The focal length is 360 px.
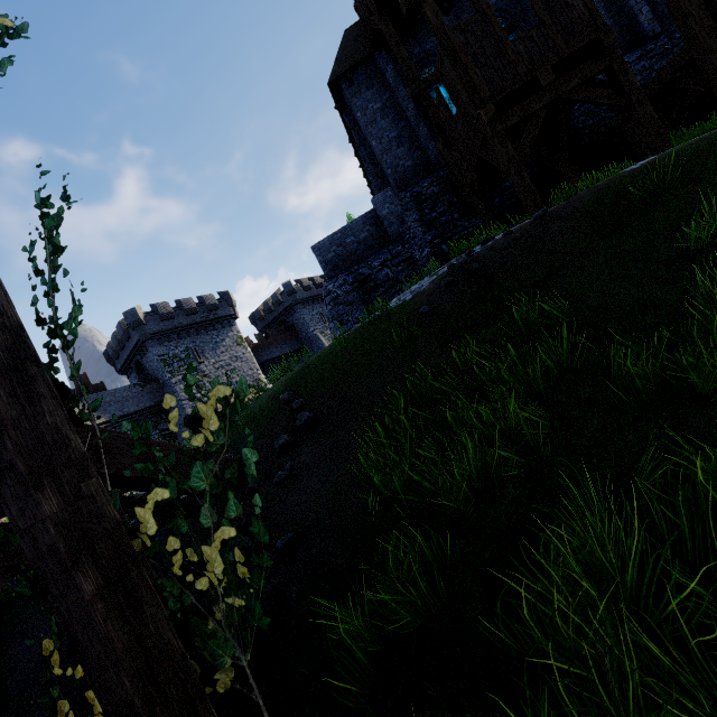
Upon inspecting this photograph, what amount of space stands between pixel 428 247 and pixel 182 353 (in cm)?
3026

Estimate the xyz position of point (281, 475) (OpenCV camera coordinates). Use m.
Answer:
(-1.05, 1.60, 4.91)

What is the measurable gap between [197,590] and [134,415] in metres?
34.3

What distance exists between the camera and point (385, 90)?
53.0 ft

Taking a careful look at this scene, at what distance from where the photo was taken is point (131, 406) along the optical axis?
32500 millimetres

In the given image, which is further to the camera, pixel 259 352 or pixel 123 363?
pixel 259 352

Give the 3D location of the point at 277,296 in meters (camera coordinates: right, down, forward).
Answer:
(-11.34, -8.68, 50.06)

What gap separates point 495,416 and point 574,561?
5.69 ft

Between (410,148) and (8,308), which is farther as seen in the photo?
(410,148)

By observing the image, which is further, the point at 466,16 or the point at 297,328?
the point at 297,328

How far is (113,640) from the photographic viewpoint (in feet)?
6.02

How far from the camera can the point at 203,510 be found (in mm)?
2350

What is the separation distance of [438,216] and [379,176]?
5.00 meters

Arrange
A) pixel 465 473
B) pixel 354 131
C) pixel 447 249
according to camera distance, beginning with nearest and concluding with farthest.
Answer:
pixel 465 473 → pixel 447 249 → pixel 354 131

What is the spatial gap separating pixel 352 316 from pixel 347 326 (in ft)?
1.51

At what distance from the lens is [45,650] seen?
1.76 metres

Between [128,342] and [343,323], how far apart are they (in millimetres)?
31358

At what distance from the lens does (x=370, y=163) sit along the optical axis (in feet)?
59.8

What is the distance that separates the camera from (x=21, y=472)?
1844 millimetres

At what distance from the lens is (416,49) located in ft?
51.8

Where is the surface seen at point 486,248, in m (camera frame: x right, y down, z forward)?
(2.43, -2.09, 6.78)

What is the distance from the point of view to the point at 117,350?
38812 millimetres

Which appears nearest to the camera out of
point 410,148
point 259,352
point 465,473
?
point 465,473
